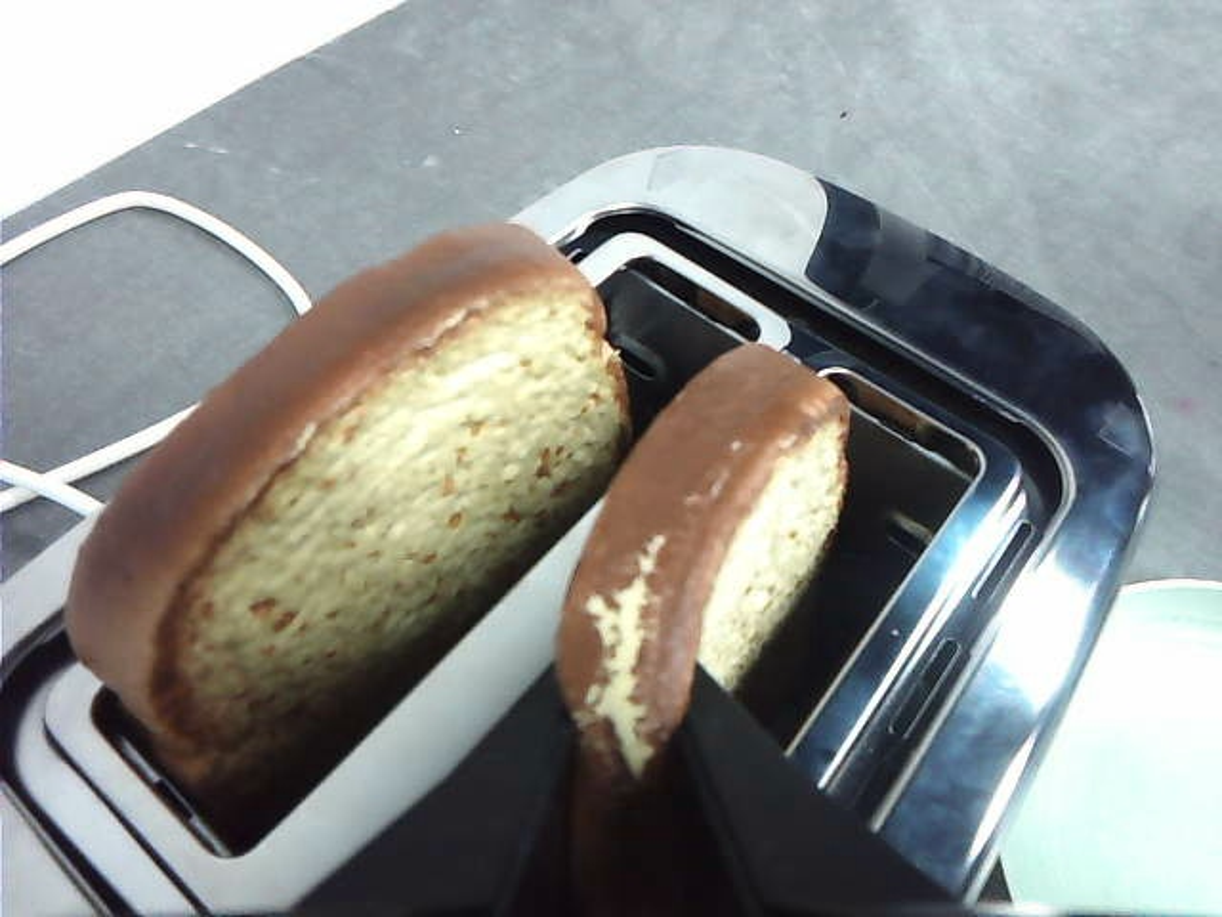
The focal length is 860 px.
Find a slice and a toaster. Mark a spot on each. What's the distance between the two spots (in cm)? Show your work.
Slice: at (346, 505), depth ≈ 13.3 cm
Toaster: at (860, 782), depth ≈ 13.9 cm
Gap across the image ≈ 9.2 cm
Depth gap = 13.9 - 13.3 = 0.6 cm
Distance = √(gap across the image² + depth gap²) = √(9.2² + 0.6²) = 9.2 cm
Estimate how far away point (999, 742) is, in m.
0.143
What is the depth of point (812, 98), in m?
0.561
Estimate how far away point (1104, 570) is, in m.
0.163
